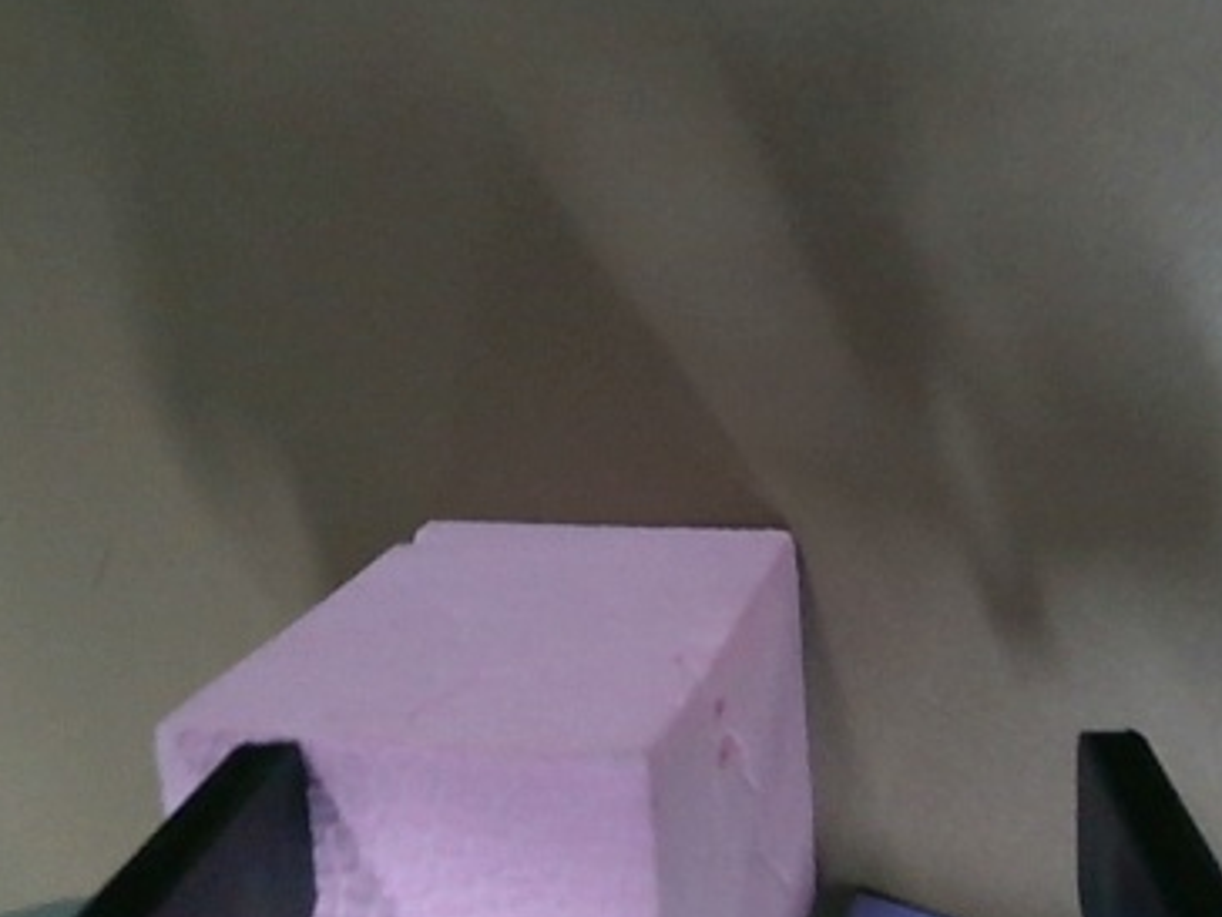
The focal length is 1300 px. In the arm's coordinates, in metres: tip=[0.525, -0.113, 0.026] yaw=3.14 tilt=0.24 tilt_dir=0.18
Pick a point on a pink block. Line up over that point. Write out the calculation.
Pink block: pixel (548, 720)
Where the gripper would land: (698, 760)
Gap right in the picture ≈ -0.008 m
Gap up in the picture ≈ 0.018 m
Picture right, in the arm's axes = (cos(yaw), sin(yaw)) = (cos(3.14), sin(3.14)) = (-1.000, 0.002)
Picture up, in the arm's axes = (-sin(yaw), cos(yaw)) = (-0.002, -1.000)
Move = gap right × picture right + gap up × picture up = -0.008 × (-1.000, 0.002) + 0.018 × (-0.002, -1.000) = (0.008, -0.018) m
Target = tip + move = (0.525, -0.113) + (0.008, -0.018) = (0.533, -0.131) m
Distance to move = √(0.008² + (-0.018)²) = 0.01970 m
Lined up already (within 0.02 m)? 0.01970 < 0.02, so yes
